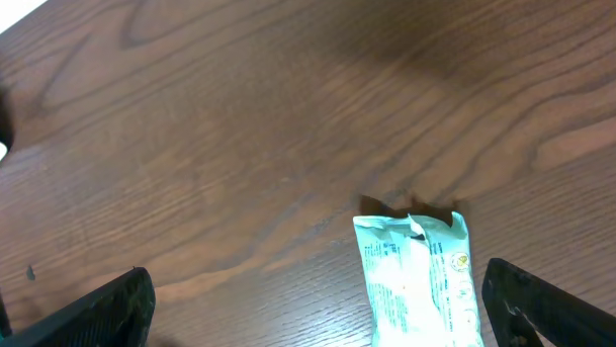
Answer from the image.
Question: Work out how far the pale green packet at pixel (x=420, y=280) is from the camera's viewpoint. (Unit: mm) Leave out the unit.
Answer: 217

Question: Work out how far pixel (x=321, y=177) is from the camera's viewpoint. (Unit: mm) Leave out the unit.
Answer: 264

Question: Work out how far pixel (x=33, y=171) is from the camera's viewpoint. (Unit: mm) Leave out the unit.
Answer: 351

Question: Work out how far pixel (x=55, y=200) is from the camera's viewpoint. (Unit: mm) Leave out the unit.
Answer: 341

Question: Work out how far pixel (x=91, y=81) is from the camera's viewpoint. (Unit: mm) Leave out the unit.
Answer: 333

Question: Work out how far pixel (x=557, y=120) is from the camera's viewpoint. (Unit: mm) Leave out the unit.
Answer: 220

